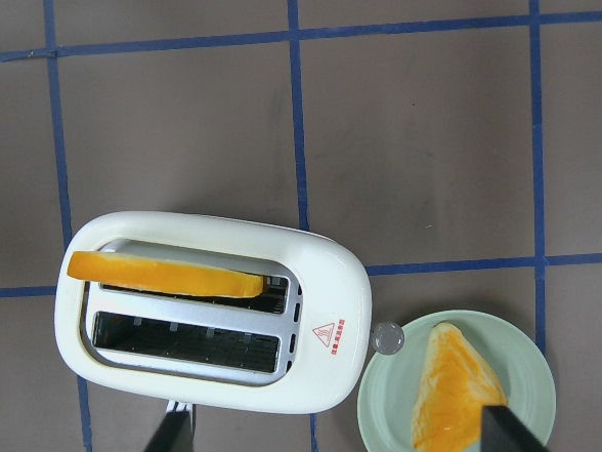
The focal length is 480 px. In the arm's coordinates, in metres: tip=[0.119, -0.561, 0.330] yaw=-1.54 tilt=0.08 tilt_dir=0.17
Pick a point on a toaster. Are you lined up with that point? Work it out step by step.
Toaster: at (281, 351)
Going straight down, the gripper lands at: (319, 323)
Offset right in the picture ~ -0.028 m
Offset up in the picture ~ -0.019 m
Picture right, in the arm's axes = (cos(yaw), sin(yaw)) = (cos(-1.54), sin(-1.54)) = (0.031, -1.000)
Picture up, in the arm's axes = (-sin(yaw), cos(yaw)) = (1.000, 0.031)
Move = offset right * picture right + offset up * picture up = -0.028 * (0.031, -1.000) + (-0.019) * (1.000, 0.031) = (-0.020, 0.027) m
Target = tip + move = (0.119, -0.561) + (-0.020, 0.027) = (0.099, -0.534) m
Length of the move = sqrt((-0.020)**2 + 0.027**2) = 0.034 m
Lined up (within 0.02 m)? 0.034 >= 0.02, so no
